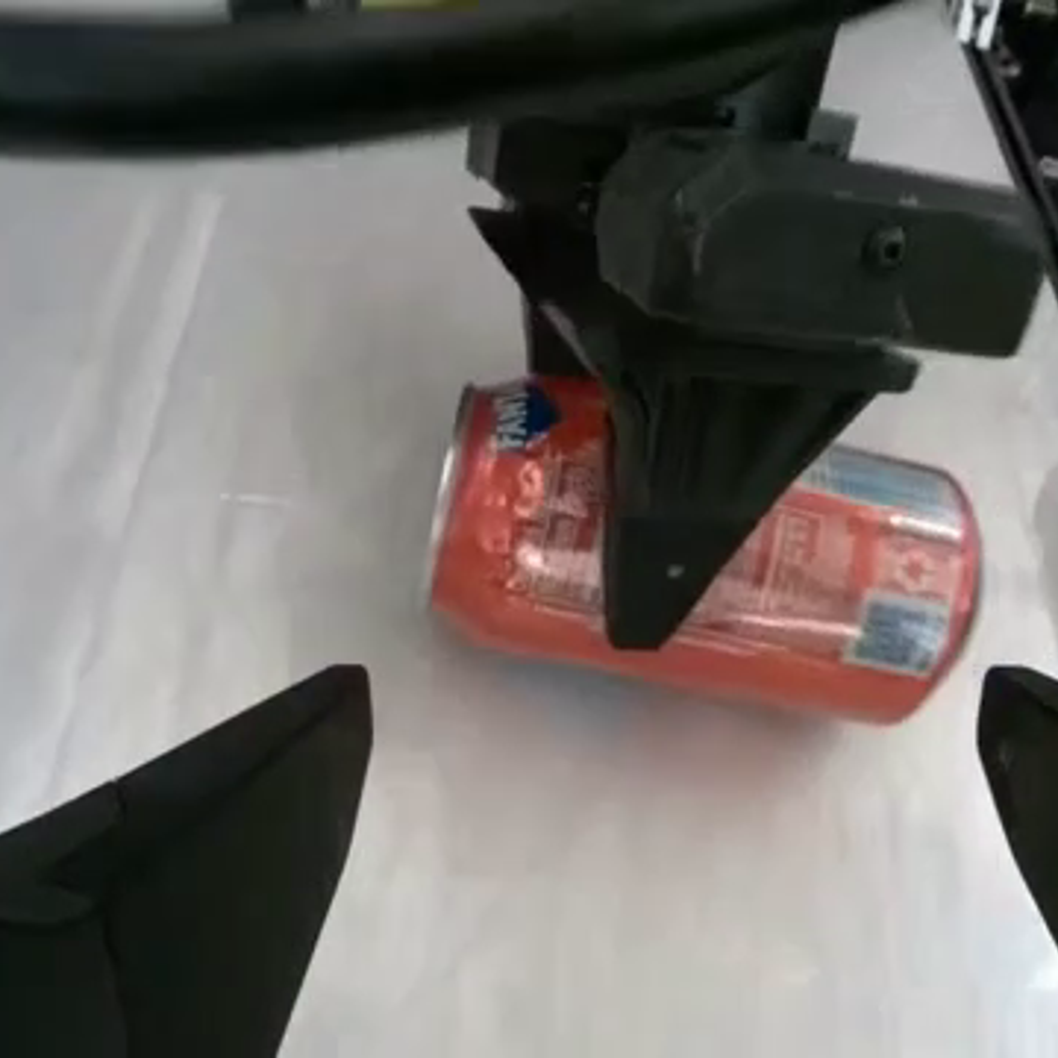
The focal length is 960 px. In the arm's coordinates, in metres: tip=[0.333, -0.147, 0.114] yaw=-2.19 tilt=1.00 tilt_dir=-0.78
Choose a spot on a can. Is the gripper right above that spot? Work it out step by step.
Can: at (824, 630)
Spot straight below the gripper: (492, 948)
Offset right in the picture ≈ 0.053 m
Offset up in the picture ≈ 0.049 m
Picture right, in the arm's axes = (cos(yaw), sin(yaw)) = (cos(-2.19), sin(-2.19)) = (-0.580, -0.814)
Picture up, in the arm's axes = (-sin(yaw), cos(yaw)) = (0.814, -0.580)
Move = offset right × picture right + offset up × picture up = 0.053 × (-0.580, -0.814) + 0.049 × (0.814, -0.580) = (0.009, -0.072) m
Goal = tip + move = (0.333, -0.147) + (0.009, -0.072) = (0.342, -0.219) m
Length of the move = √(0.009² + (-0.072)²) = 0.073 m
Lined up (within 0.02 m)? 0.073 ≥ 0.02, so no
